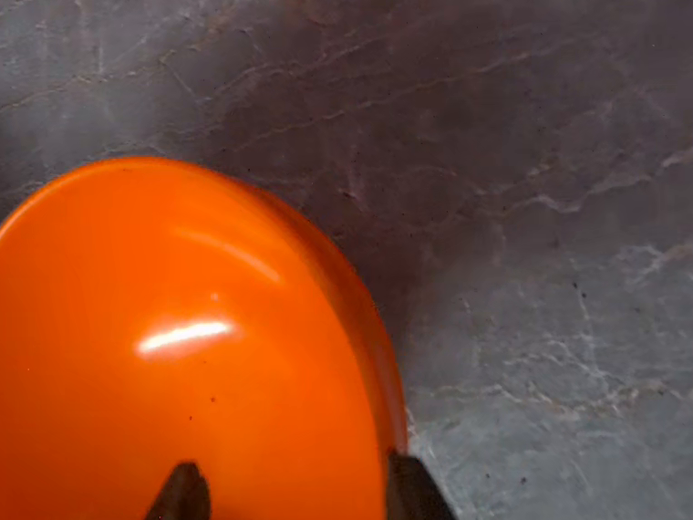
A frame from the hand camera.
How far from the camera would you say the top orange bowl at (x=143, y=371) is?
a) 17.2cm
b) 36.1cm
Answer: a) 17.2cm
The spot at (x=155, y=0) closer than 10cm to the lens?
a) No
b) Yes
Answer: a) No
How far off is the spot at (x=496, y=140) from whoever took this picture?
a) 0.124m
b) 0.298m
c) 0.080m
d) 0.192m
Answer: d) 0.192m
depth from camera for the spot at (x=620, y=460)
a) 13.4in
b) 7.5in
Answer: b) 7.5in
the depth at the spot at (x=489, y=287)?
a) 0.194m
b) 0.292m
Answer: a) 0.194m
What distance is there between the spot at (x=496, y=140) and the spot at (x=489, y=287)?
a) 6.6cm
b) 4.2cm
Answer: b) 4.2cm
